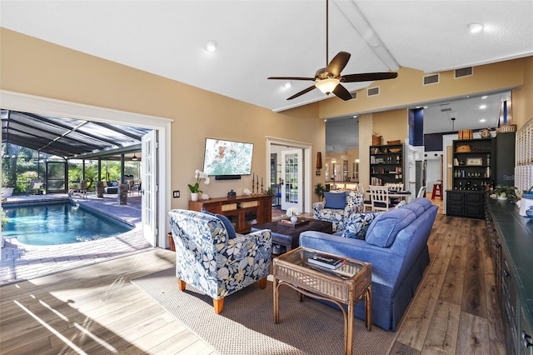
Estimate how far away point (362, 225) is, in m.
2.54
